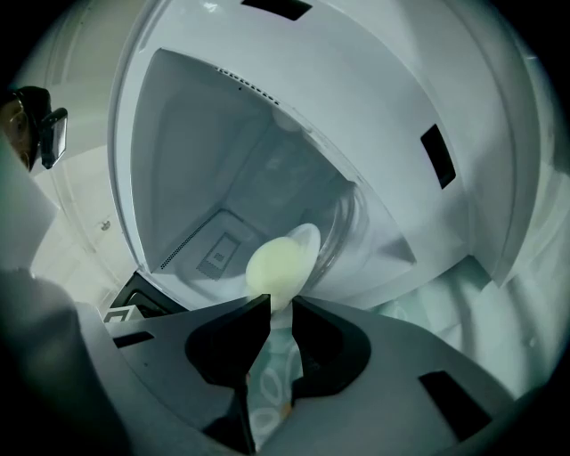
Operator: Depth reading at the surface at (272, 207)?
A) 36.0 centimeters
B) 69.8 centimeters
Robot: A
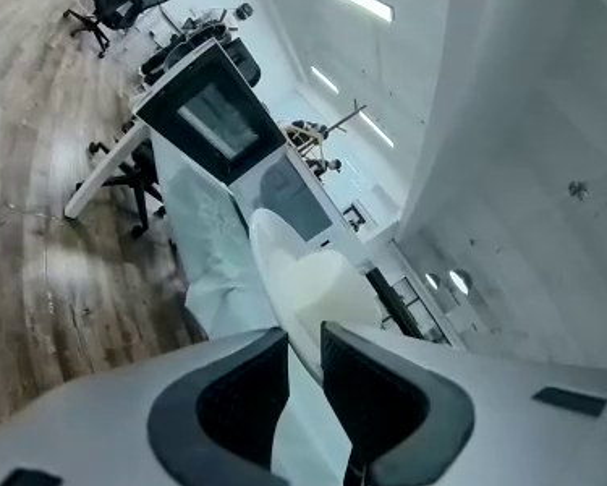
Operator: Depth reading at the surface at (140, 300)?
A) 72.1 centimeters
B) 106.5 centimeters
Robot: B
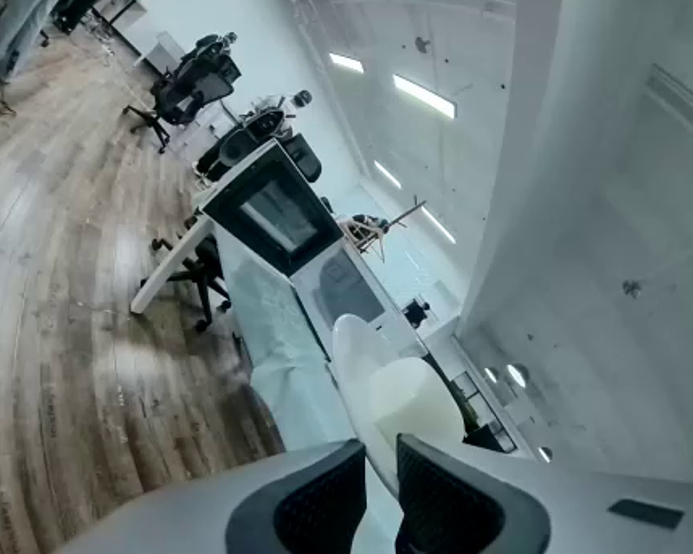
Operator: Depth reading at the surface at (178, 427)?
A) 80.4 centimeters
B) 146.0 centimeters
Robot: A
